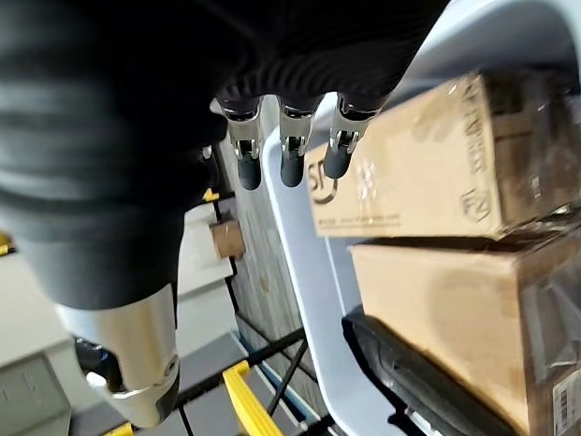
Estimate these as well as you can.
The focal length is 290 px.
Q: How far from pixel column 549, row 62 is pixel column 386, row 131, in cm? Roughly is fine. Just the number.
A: 13
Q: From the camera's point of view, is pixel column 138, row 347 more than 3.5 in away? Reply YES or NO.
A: NO
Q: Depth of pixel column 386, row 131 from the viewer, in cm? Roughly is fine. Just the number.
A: 31
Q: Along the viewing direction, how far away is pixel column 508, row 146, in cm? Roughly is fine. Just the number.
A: 25
